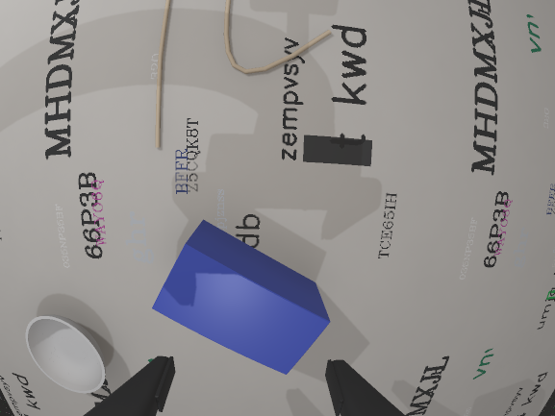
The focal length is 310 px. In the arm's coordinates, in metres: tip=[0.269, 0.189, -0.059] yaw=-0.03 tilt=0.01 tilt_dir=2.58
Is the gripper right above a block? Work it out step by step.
Block: at (242, 299)
Going straight down, the gripper lands at: (252, 325)
Gap right in the image ≈ -0.006 m
Gap up in the image ≈ 0.018 m
Image right, in the arm's axes = (cos(yaw), sin(yaw)) = (cos(-0.03), sin(-0.03)) = (1.000, -0.030)
Image up, in the arm's axes = (-sin(yaw), cos(yaw)) = (0.030, 1.000)
Move = gap right × image right + gap up × image up = -0.006 × (1.000, -0.030) + 0.018 × (0.030, 1.000) = (-0.005, 0.018) m
Goal = tip + move = (0.269, 0.189) + (-0.005, 0.018) = (0.264, 0.207) m
Distance to move = √((-0.005)² + 0.018²) = 0.019 m
Lined up (within 0.02 m)? 0.019 < 0.02, so yes
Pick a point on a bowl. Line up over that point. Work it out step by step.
Bowl: at (65, 353)
Going straight down, the gripper lands at: (252, 325)
Gap right in the image ≈ -0.187 m
Gap up in the image ≈ -0.089 m
Image right, in the arm's axes = (cos(yaw), sin(yaw)) = (cos(-0.03), sin(-0.03)) = (1.000, -0.030)
Image up, in the arm's axes = (-sin(yaw), cos(yaw)) = (0.030, 1.000)
Move = gap right × image right + gap up × image up = -0.187 × (1.000, -0.030) + (-0.089) × (0.030, 1.000) = (-0.190, -0.083) m
Goal = tip + move = (0.269, 0.189) + (-0.190, -0.083) = (0.079, 0.106) m
Distance to move = √((-0.190)² + (-0.083)²) = 0.207 m
Lined up before the move (within 0.02 m)? 0.207 ≥ 0.02, so no
